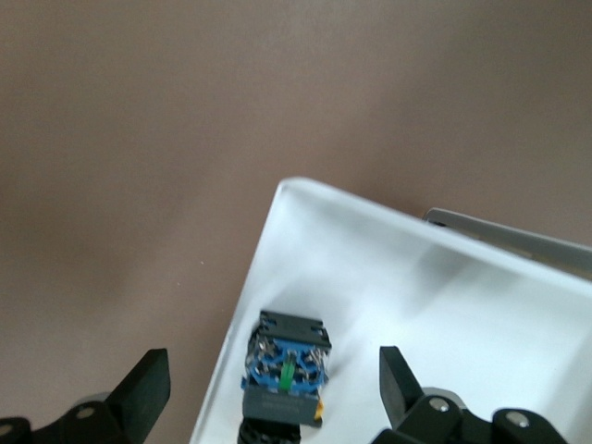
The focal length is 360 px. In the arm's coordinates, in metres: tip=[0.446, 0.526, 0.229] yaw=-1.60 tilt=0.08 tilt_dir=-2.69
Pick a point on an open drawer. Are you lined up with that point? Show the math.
Open drawer: pixel (415, 304)
Where the gripper would land: (274, 353)
Gap right in the picture ≈ 0.073 m
Gap up in the picture ≈ 0.013 m
Picture right, in the arm's axes = (cos(yaw), sin(yaw)) = (cos(-1.60), sin(-1.60)) = (-0.029, -1.000)
Picture up, in the arm's axes = (-sin(yaw), cos(yaw)) = (1.000, -0.029)
Move = gap right * picture right + gap up * picture up = 0.073 * (-0.029, -1.000) + 0.013 * (1.000, -0.029) = (0.011, -0.073) m
Target = tip + move = (0.446, 0.526) + (0.011, -0.073) = (0.457, 0.453) m
Length of the move = sqrt(0.011^2 + (-0.073)^2) = 0.074 m
Lined up (within 0.02 m)? 0.074 >= 0.02, so no
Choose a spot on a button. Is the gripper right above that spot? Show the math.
Button: pixel (285, 370)
Where the gripper would land: (274, 353)
Gap right in the picture ≈ 0.004 m
Gap up in the picture ≈ -0.004 m
Picture right, in the arm's axes = (cos(yaw), sin(yaw)) = (cos(-1.60), sin(-1.60)) = (-0.029, -1.000)
Picture up, in the arm's axes = (-sin(yaw), cos(yaw)) = (1.000, -0.029)
Move = gap right * picture right + gap up * picture up = 0.004 * (-0.029, -1.000) + (-0.004) * (1.000, -0.029) = (-0.004, -0.004) m
Target = tip + move = (0.446, 0.526) + (-0.004, -0.004) = (0.442, 0.522) m
Length of the move = sqrt((-0.004)^2 + (-0.004)^2) = 0.006 m
Lined up (within 0.02 m)? 0.006 < 0.02, so yes
